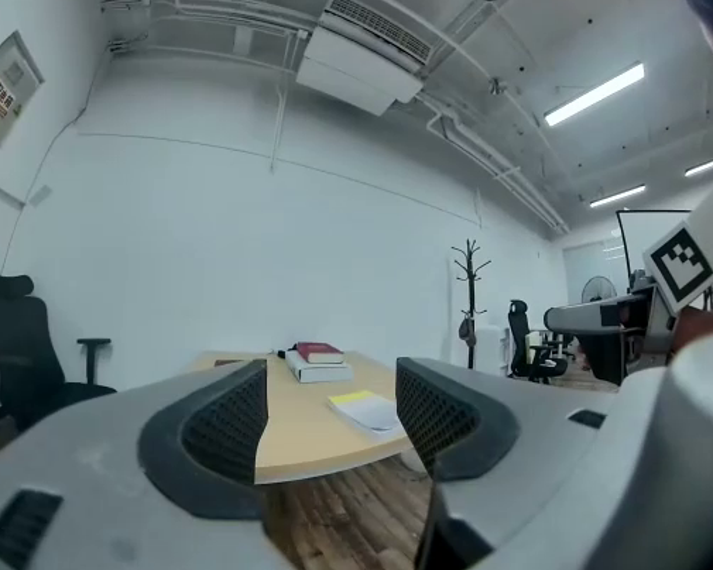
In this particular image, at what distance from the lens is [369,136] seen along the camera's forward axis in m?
1.769

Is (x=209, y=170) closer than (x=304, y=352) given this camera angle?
No

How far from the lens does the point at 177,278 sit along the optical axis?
0.989 metres

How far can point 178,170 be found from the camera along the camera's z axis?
0.972 m

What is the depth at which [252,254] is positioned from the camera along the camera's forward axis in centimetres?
121.9

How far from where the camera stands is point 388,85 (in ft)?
4.280

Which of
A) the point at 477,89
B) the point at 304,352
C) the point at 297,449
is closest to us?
the point at 297,449

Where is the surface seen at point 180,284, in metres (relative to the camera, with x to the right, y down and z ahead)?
(-1.009, 0.023, 0.996)

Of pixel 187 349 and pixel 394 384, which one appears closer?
pixel 394 384

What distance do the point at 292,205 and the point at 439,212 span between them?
1.579 meters

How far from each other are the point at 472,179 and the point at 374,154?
1.741m

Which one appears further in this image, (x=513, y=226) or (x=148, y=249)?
(x=513, y=226)

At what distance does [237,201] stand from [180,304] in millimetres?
736

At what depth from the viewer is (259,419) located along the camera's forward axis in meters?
0.085

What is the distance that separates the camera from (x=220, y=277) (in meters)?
1.121

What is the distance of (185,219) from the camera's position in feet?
3.321

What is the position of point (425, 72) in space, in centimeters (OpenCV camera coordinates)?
(75.7, -206.2, 148.1)

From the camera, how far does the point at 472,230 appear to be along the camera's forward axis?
2.471 metres

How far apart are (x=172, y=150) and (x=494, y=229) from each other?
3.757 metres

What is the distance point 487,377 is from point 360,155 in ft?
6.590

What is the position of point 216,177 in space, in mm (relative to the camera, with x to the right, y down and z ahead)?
(-908, -693, 1104)

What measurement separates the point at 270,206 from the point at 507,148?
353.6 cm

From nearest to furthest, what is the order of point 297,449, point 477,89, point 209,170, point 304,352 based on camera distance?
point 297,449, point 304,352, point 209,170, point 477,89
